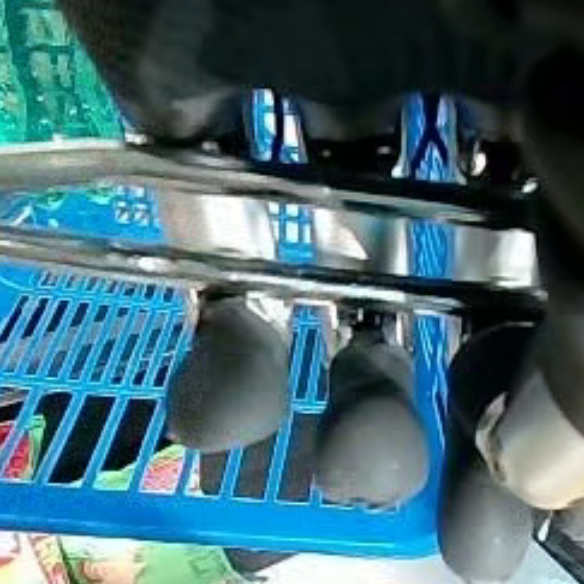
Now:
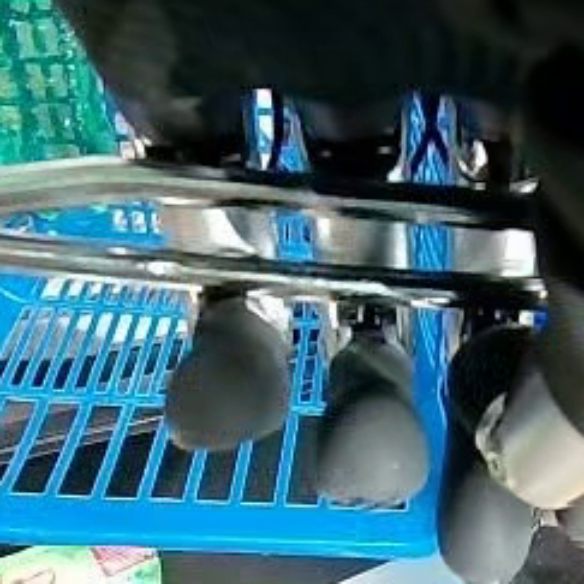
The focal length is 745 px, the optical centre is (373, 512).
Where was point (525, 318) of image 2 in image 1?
moved
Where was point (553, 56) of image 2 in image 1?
on the gripper
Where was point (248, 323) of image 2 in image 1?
on the gripper
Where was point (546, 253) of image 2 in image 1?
on the gripper
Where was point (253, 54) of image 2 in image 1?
on the gripper
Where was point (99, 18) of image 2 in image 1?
on the gripper
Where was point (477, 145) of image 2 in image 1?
on the gripper
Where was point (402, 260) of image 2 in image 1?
on the gripper
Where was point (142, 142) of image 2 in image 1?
on the gripper
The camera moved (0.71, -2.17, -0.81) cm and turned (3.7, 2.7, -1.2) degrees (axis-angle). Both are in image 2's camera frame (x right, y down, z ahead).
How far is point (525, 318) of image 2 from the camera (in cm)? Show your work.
Match in image 1: it moved, so can't triangulate
Estimated depth ≈ 11.8 cm
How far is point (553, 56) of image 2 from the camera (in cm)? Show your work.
Match in image 1: it moves with the camera, so can't triangulate
Estimated depth ≈ 6.0 cm
